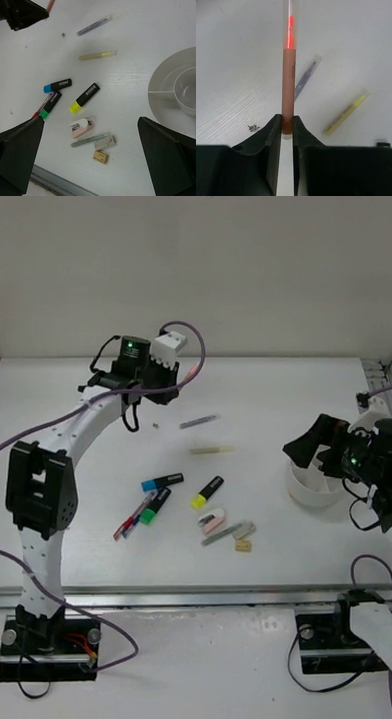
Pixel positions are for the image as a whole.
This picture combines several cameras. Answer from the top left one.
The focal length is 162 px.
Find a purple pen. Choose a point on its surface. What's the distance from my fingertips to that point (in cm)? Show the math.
Where the fingertips would meet: at (89, 120), depth: about 14.9 cm
Purple pen: at (94, 25), depth: about 48.1 cm
Ahead = object depth - fingertip depth = 48.1 - 14.9 = 33.2 cm
Right of the fingertips: about 1.6 cm
Down from the fingertips: about -23.6 cm
Total distance = sqrt(ahead^2 + right^2 + down^2) = sqrt(33.2^2 + 1.6^2 + (-23.6)^2) = 40.8 cm
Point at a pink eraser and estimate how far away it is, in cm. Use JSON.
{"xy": [81, 127], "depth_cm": 41.5}
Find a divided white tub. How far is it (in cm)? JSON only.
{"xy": [164, 73], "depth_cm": 28.7}
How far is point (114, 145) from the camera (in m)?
0.386
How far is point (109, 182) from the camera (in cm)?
37.5
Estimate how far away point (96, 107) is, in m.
0.429
